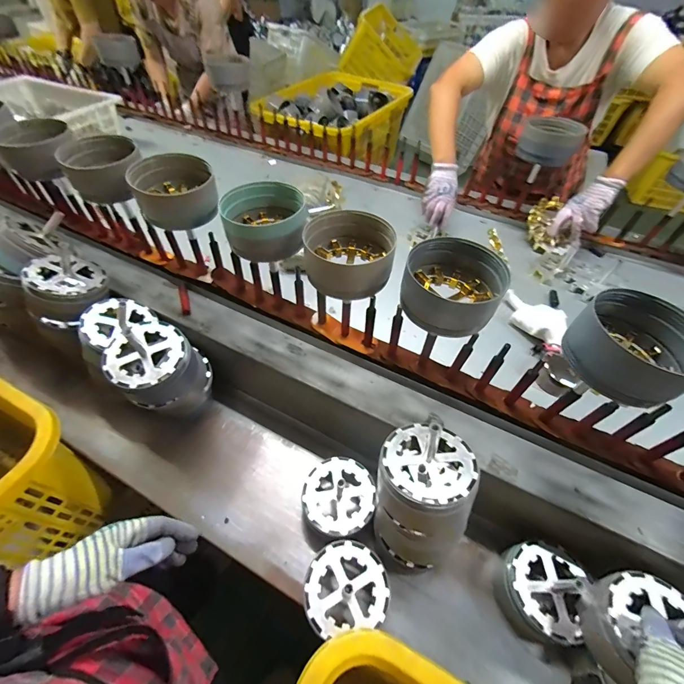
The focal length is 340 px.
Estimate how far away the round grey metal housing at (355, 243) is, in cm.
51.7
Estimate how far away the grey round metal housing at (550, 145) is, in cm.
83.3
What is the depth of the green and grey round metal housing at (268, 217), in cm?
57.5
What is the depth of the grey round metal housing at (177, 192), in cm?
60.3
